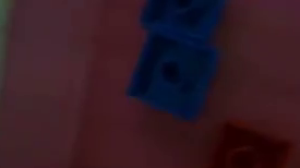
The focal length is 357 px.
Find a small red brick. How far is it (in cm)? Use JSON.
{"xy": [241, 155], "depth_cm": 15.8}
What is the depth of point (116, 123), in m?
0.191
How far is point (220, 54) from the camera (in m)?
0.176
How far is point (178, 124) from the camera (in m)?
0.183
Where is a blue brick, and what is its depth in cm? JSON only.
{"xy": [177, 37], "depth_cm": 15.6}
